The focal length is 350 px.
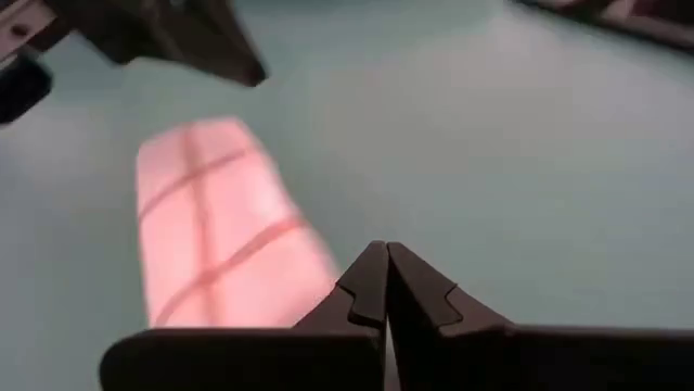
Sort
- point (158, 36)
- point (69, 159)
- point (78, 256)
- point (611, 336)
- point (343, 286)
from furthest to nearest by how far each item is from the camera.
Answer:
point (69, 159) → point (78, 256) → point (158, 36) → point (343, 286) → point (611, 336)

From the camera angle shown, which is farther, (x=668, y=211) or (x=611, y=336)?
(x=668, y=211)

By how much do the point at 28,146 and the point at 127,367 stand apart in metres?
0.369

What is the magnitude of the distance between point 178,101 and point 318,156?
0.186 meters

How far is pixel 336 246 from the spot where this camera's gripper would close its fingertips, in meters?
0.089

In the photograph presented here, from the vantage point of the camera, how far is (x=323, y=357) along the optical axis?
34mm

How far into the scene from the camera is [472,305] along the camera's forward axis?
0.217ft

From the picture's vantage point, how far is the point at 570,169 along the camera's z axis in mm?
241

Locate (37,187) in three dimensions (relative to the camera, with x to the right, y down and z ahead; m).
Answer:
(-0.226, -0.007, 0.251)

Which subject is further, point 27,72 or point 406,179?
point 406,179

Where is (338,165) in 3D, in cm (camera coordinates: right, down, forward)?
(-0.8, -2.3, 25.5)

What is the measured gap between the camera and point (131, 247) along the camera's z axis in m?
0.201

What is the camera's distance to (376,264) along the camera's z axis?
3.37 inches

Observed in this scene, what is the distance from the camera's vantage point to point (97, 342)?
157 mm

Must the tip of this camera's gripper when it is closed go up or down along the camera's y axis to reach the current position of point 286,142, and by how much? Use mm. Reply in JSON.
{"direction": "up", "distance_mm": 62}

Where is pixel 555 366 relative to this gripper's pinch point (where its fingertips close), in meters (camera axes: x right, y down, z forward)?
(0.010, -0.002, -0.075)

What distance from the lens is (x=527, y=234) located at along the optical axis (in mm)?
198

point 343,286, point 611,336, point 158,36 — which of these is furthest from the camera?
point 158,36

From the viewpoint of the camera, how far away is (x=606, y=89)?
324 mm

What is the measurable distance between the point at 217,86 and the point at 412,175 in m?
0.251

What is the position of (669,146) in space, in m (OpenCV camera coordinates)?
(0.233, -0.037, 0.253)

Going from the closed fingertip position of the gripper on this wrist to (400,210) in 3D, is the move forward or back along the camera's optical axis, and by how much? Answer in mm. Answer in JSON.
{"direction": "forward", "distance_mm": 108}

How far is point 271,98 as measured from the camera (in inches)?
13.66

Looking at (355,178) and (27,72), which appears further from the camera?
(355,178)

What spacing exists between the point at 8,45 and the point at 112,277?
0.114m

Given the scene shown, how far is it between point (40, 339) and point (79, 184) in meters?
0.129
